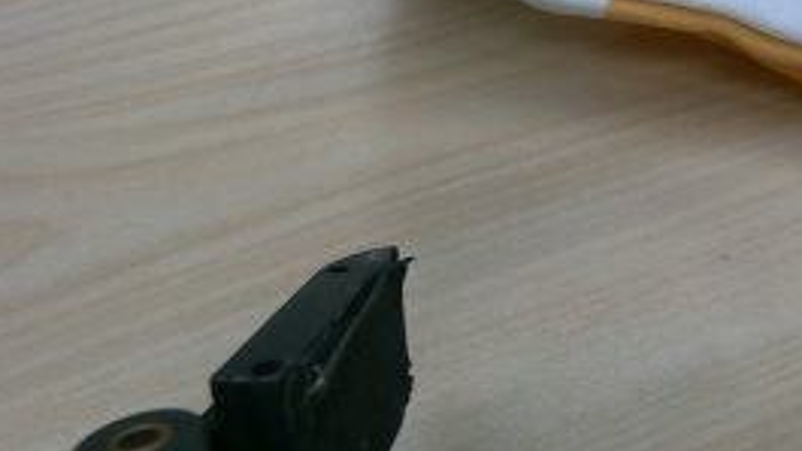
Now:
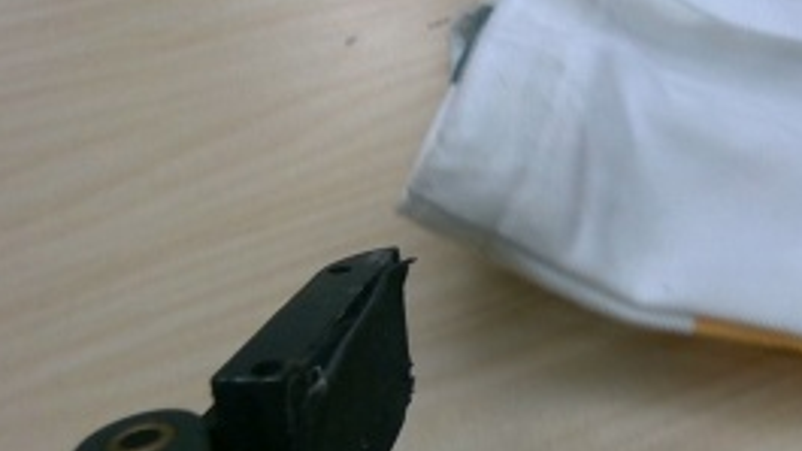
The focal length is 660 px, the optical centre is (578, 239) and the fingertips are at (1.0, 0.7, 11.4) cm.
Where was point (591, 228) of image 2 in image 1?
out of view
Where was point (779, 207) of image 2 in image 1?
out of view
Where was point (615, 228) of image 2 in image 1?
out of view
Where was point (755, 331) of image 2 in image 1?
[677, 9]
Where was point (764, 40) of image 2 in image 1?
out of view
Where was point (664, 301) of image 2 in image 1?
out of view
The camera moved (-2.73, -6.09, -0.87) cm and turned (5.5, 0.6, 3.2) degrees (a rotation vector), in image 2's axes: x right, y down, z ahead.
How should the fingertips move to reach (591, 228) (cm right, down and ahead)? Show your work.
Same point in image 1: out of view, so can't triangulate
Depth ≈ 17.9 cm
Right of the camera = (x - centre x) × depth / focal length = (591 - 578) × 17.9 / 660 = 0.4 cm
Down from the camera = (y - centre y) × depth / focal length = (228 - 239) × 17.9 / 660 = -0.3 cm
Offset = (right, down, depth) - fingertips = (0.4, -0.3, 17.9) - (1.0, 0.7, 11.4) = (-0.6, -1.0, 6.5) cm
If I closed now, would that point be between the fingertips? no
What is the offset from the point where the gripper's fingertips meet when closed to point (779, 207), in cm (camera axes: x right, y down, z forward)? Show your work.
Same point in image 1: out of view, so can't triangulate
Depth ≈ 19.9 cm
Right of the camera = (x - centre x) × depth / focal length = (779 - 578) × 19.9 / 660 = 6.1 cm
Down from the camera = (y - centre y) × depth / focal length = (207 - 239) × 19.9 / 660 = -1.0 cm
Offset = (right, down, depth) - fingertips = (6.1, -1.0, 19.9) - (1.0, 0.7, 11.4) = (5.1, -1.7, 8.5) cm
If I closed now, would that point be between the fingertips? no
